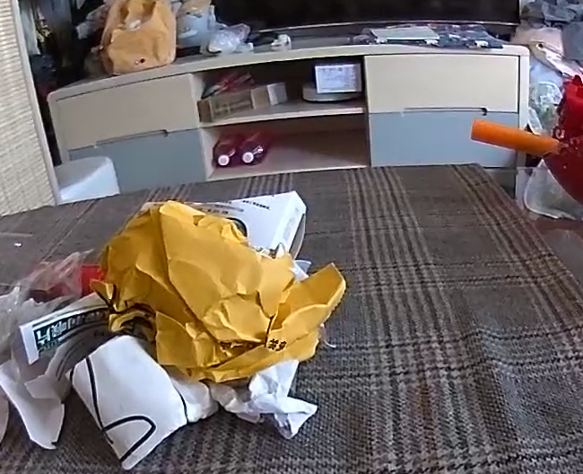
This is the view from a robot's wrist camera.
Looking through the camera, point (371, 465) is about 25cm away.
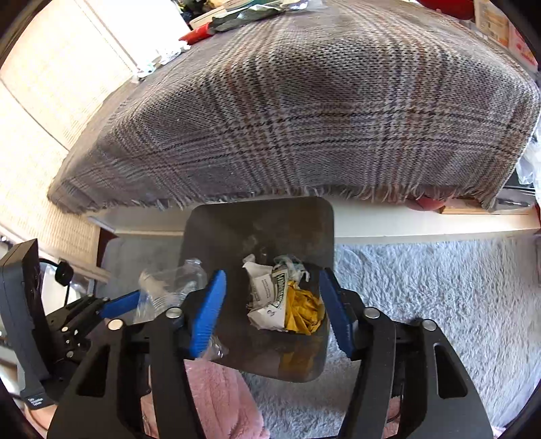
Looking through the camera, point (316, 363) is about 16cm away.
